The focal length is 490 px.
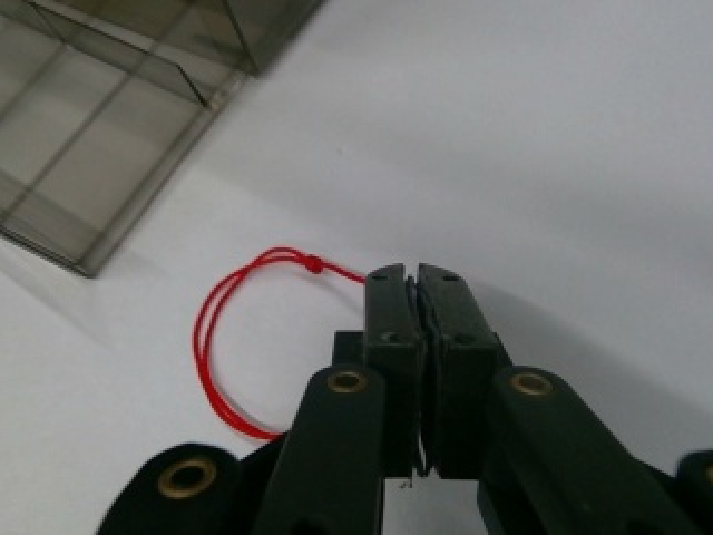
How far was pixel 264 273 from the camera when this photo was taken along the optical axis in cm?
13.3

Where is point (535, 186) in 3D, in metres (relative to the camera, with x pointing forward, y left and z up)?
(0.128, -0.048, 0.022)

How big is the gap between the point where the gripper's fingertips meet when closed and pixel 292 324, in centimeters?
3.1

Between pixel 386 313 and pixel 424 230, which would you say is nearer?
pixel 386 313

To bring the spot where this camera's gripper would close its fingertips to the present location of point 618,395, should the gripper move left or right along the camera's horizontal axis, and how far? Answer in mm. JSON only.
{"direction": "right", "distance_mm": 47}

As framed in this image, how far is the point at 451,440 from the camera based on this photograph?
0.073 metres

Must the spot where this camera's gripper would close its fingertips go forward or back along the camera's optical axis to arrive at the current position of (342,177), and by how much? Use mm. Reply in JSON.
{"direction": "forward", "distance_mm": 29}

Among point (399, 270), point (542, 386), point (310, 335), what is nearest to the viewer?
point (542, 386)

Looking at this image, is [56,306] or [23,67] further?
[23,67]

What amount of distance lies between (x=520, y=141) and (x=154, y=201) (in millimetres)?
110

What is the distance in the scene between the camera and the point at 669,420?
0.101m

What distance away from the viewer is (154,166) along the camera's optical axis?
156mm

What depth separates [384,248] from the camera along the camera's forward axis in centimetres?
12.9

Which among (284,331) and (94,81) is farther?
(94,81)

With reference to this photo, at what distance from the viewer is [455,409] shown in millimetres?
72

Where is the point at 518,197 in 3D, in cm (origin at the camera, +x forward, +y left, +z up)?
(12.8, -4.3, 1.9)

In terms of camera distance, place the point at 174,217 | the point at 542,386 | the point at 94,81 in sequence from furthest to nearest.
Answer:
the point at 94,81 > the point at 174,217 > the point at 542,386

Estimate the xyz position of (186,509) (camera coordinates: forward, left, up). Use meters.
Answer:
(0.049, 0.017, -0.025)

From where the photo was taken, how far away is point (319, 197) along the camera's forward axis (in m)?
0.139

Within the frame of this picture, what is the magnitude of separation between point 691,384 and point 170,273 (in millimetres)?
132

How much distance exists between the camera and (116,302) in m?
0.138

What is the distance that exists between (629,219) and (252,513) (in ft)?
0.364

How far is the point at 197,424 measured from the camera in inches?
4.72

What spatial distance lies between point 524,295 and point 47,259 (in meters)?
0.140

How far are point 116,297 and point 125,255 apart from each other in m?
0.013

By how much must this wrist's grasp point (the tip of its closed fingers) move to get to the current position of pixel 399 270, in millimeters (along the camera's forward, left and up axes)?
(-17, 2, 6)

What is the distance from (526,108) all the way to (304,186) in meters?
0.069
